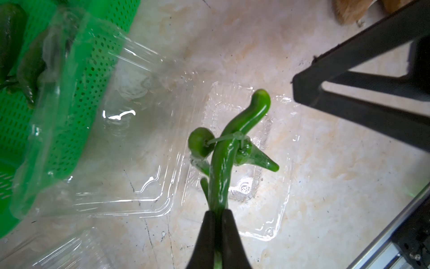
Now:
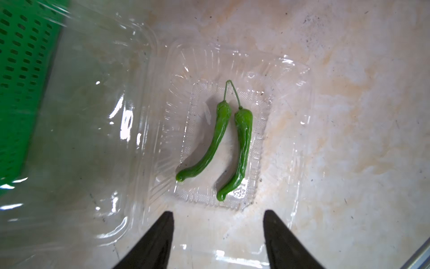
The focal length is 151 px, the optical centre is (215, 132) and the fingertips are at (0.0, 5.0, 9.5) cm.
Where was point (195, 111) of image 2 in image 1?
[215, 125]
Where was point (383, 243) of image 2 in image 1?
[350, 232]
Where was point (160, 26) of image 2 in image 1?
[194, 58]
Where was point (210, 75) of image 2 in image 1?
[228, 99]
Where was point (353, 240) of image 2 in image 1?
[328, 229]
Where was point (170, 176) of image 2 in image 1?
[194, 174]
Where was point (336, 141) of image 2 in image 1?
[318, 153]
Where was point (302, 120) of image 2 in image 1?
[294, 138]
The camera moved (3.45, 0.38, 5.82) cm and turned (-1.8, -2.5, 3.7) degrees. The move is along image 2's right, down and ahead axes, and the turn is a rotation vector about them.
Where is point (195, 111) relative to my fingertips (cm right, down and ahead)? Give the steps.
In image 1: (215, 125)
Lens distortion: small
Corrected for the turn = (215, 125) rotated by (1.8, 2.5, -3.7) degrees = (221, 120)
Disparity in x = 221 - 195 = 26 px
Pixels from centre = 221 - 215 = 6 px
Depth = (focal length * move right - pixels from centre * move ahead) / disparity = (151 * 3.45 - 6 * 5.82) / 26 = (520.95 - 34.92) / 26 = 486.03 / 26 = 18.7 cm
Right of the camera = (x - centre x) * depth / focal length = (195 - 215) * 18.7 / 151 = -2.5 cm
Down from the camera = (y - centre y) * depth / focal length = (111 - 132) * 18.7 / 151 = -2.6 cm
Offset = (right, down, depth) - fingertips = (-2.5, -2.6, 18.7) - (0.0, 5.0, 9.5) = (-2.5, -7.6, 9.2) cm
Would closing now pinch that exact spot? no
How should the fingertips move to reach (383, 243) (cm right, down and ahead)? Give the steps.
In image 1: (350, 232)
Lens distortion: small
Corrected for the turn = (350, 232) rotated by (1.8, 2.5, -3.7) degrees = (366, 220)
Disparity in y = 220 - 243 = -23 px
Pixels from centre = 220 - 132 = 88 px
Depth = (focal length * move down - pixels from centre * move ahead) / disparity = (151 * 0.38 - 88 * 5.82) / (-23) = (57.38 - 512.16) / (-23) = -454.78 / (-23) = 19.8 cm
Right of the camera: about 22.2 cm
Down from the camera: about 13.6 cm
Offset = (right, down, depth) - fingertips = (22.2, 13.6, 19.8) - (0.0, 5.0, 9.5) = (22.2, 8.6, 10.3) cm
Would closing now pinch that exact spot? no
